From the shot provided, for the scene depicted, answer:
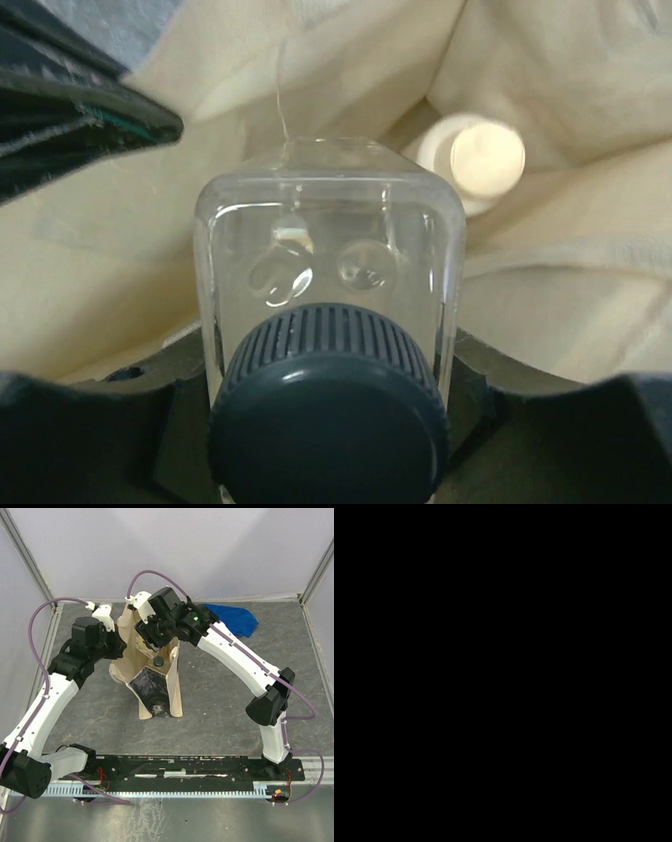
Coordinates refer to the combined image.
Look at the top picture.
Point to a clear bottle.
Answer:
(327,262)

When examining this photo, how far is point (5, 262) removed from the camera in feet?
0.515

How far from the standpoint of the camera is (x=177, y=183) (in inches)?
7.96

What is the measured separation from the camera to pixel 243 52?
0.149 meters

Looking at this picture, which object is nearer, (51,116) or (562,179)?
(51,116)

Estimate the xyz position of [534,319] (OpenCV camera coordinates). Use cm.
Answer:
(9.3, 3.1, 19.1)

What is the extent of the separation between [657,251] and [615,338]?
0.039 metres

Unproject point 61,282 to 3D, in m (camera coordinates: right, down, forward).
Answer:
(-0.121, 0.013, 0.179)

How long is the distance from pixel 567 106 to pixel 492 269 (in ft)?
0.350

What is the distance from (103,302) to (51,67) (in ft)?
0.432

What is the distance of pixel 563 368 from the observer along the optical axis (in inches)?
6.46

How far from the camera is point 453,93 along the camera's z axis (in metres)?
0.323

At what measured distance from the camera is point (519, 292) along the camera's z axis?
211mm

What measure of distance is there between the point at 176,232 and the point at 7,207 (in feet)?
0.253

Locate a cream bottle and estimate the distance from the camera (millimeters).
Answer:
[478, 157], 251 millimeters

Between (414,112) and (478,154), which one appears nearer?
(478,154)

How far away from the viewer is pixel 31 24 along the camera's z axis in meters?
0.099

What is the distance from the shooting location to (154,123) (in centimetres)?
13.8

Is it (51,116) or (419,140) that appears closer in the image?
(51,116)
